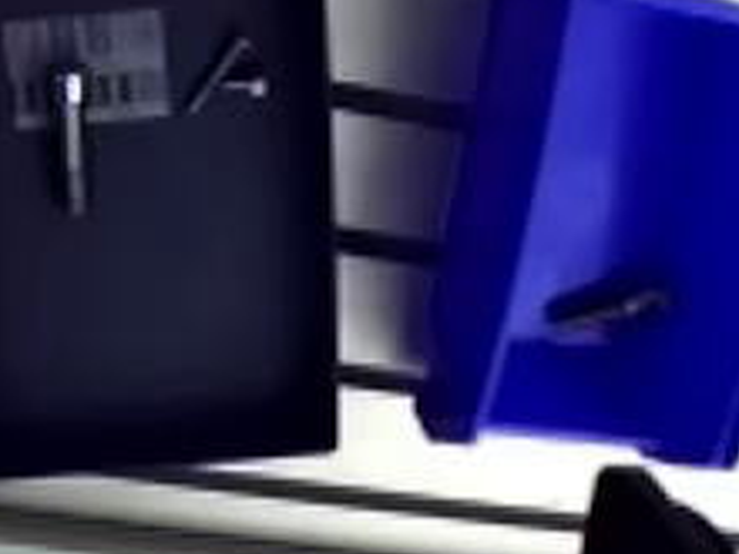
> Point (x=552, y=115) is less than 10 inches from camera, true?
no
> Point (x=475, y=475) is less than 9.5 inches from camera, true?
no
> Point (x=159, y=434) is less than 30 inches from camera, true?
yes
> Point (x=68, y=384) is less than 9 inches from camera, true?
no
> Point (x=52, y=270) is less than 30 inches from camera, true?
yes
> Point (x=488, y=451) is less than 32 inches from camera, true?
yes
